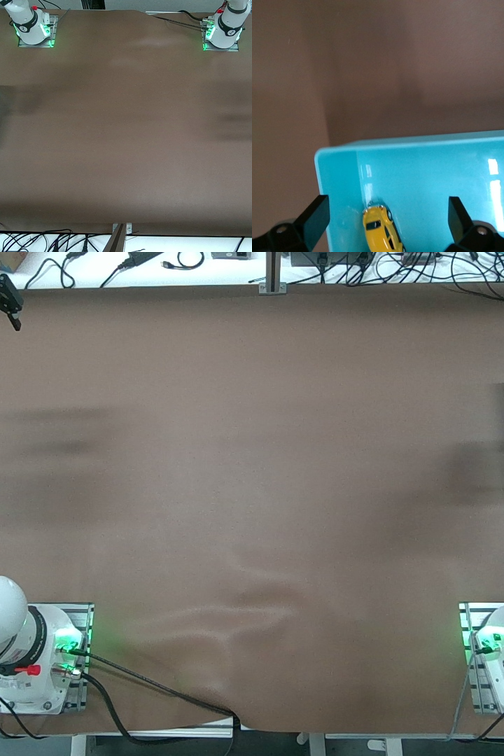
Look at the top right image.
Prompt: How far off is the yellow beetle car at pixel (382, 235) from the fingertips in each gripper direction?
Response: 22mm left / 130mm down / 143mm forward.

